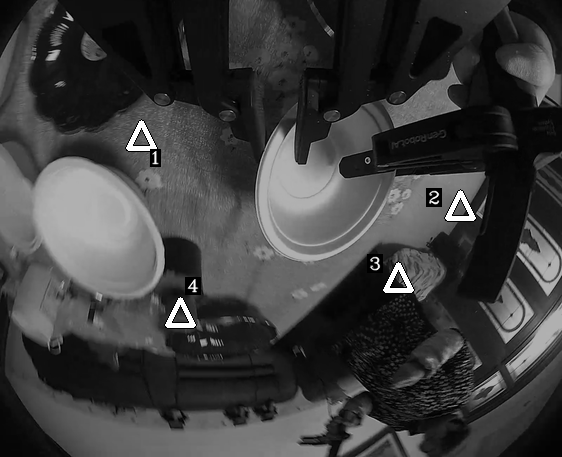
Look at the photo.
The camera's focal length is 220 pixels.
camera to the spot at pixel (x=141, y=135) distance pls 15.0 cm
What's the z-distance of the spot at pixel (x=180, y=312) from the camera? 17.2 cm
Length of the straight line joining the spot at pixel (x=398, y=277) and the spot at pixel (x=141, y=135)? 165.1 cm
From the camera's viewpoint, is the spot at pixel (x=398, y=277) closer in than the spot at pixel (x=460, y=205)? yes
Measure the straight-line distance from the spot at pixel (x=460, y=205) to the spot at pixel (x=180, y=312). 286.6 cm
